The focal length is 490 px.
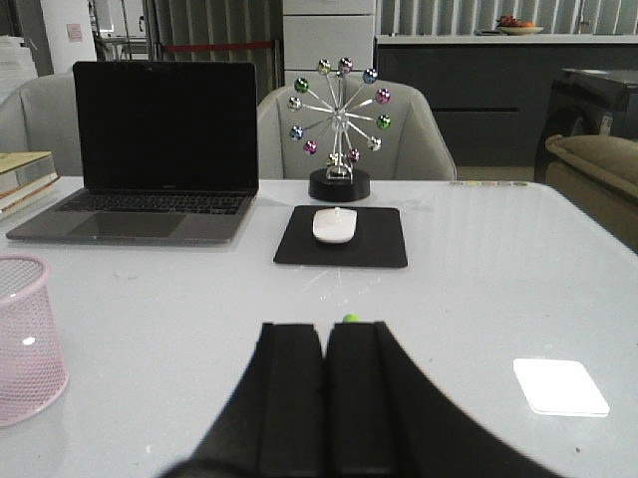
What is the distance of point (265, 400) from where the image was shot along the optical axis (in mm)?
87

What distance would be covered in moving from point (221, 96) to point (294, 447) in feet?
2.562

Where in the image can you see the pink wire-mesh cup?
(29, 338)

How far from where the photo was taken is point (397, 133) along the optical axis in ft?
3.371

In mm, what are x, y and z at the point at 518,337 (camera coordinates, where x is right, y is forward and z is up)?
(188, 457, -101)

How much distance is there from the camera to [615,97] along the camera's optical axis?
1.722 metres

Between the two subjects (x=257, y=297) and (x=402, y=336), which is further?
(x=257, y=297)

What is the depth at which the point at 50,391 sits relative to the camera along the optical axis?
37.6 cm

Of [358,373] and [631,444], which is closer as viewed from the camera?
[358,373]

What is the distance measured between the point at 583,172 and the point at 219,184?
117.9 centimetres

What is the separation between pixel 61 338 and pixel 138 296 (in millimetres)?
87

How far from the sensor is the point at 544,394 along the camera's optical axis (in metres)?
0.385

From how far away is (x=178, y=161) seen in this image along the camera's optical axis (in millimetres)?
832

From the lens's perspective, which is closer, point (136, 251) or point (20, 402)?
point (20, 402)

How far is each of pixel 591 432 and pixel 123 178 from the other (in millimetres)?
757

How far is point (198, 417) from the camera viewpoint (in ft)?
1.190

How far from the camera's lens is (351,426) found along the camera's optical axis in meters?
0.084

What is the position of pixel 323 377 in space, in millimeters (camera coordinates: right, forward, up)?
(2, 97, -30)
